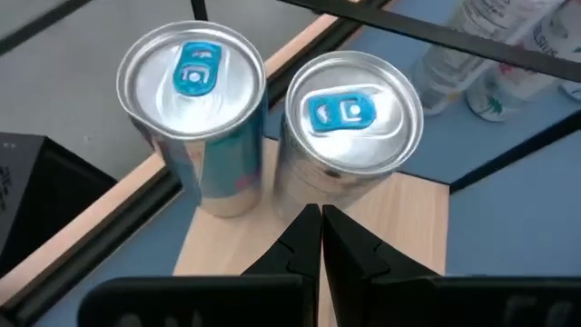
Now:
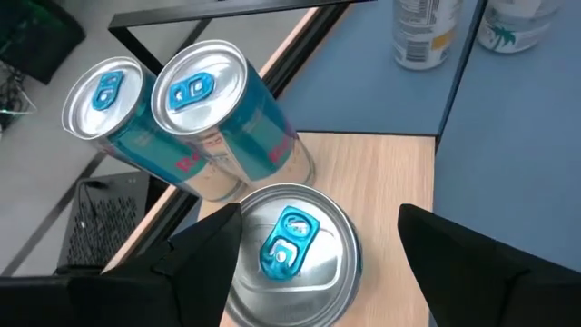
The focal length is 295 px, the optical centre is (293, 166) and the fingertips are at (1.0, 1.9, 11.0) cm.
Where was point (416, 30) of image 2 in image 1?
[442, 81]
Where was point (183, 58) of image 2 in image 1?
[327, 61]
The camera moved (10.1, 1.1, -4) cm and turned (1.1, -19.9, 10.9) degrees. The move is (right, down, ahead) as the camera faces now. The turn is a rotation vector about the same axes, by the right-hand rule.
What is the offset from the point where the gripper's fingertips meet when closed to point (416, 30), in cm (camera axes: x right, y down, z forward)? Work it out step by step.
In image 1: (442, 81)
Lens distortion: small
Corrected for the turn = (442, 81) rotated by (-1.1, 19.9, -10.9) degrees = (576, 19)
Disparity in x = 576 - 416 = 160 px
Pixels from centre = 576 - 293 = 283 px
Depth = (focal length · move right - pixels from centre · move ahead) / disparity = (295 · 10.1 - 283 · (-4)) / 160 = (2979.5 - (-1132)) / 160 = 4111.5 / 160 = 25.7 cm
Right of the camera ≈ 10.8 cm
Down from the camera ≈ -12.0 cm
From the fingertips = (right, down, depth) - fingertips = (10.8, -12.0, 25.7) - (1.0, 1.9, 11.0) = (9.8, -13.9, 14.7) cm
Would closing now pinch that exact spot? no
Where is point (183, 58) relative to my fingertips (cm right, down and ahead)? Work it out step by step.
In image 1: (327, 61)
Lens distortion: small
Corrected for the turn = (327, 61) rotated by (-1.1, 19.9, -10.9) degrees = (415, 42)
Disparity in x = 415 - 183 = 232 px
Pixels from centre = 415 - 293 = 122 px
Depth = (focal length · move right - pixels from centre · move ahead) / disparity = (295 · 10.1 - 122 · (-4)) / 232 = (2979.5 - (-488)) / 232 = 3467.5 / 232 = 14.9 cm
Right of the camera = (x - centre x) · depth / focal length = (183 - 293) · 14.9 / 295 = -5.6 cm
Down from the camera = (y - centre y) · depth / focal length = (58 - 166) · 14.9 / 295 = -5.5 cm
From the fingertips = (right, down, depth) - fingertips = (-5.6, -5.5, 14.9) - (1.0, 1.9, 11.0) = (-6.6, -7.4, 3.9) cm
Would closing now pinch that exact spot? no
